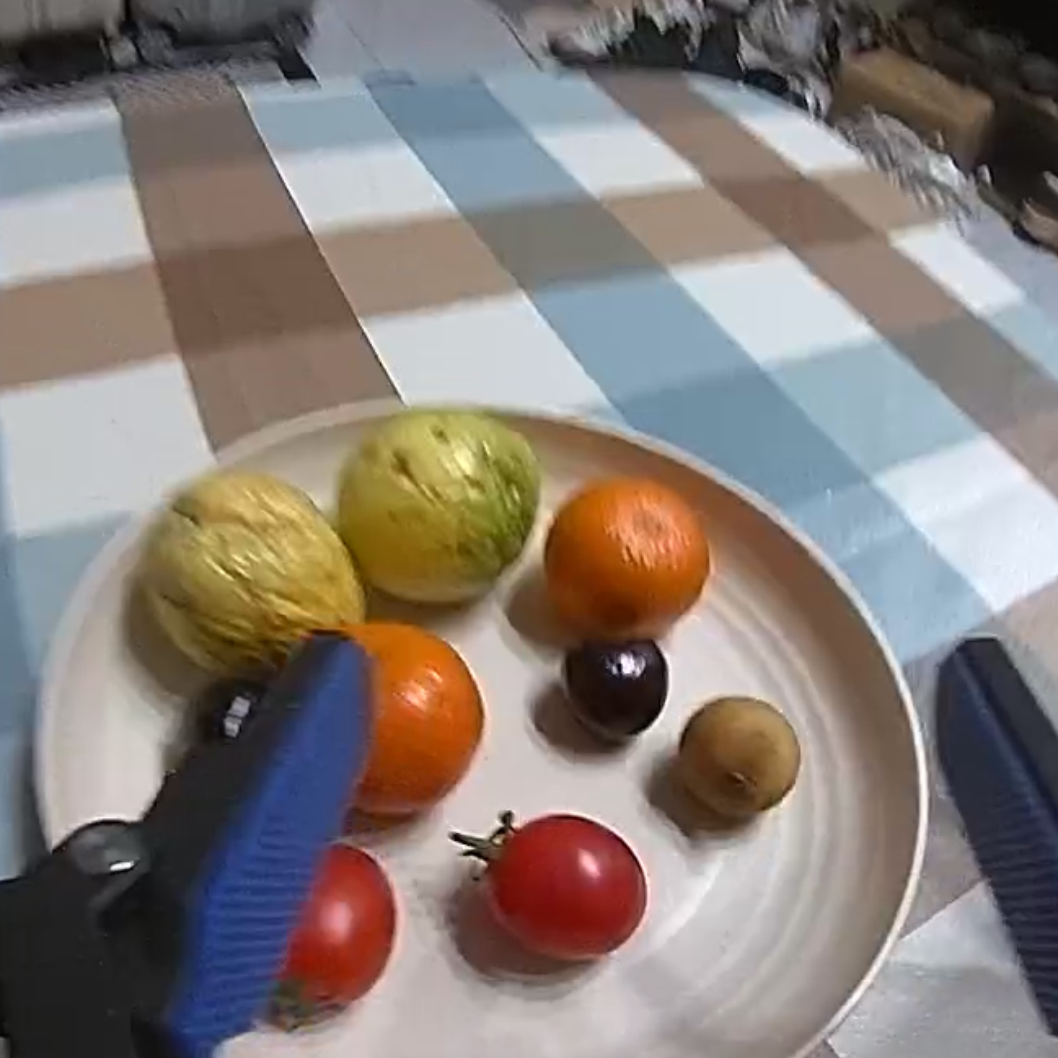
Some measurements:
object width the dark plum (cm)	2.4
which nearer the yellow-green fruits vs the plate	plate
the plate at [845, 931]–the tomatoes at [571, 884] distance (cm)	6.3
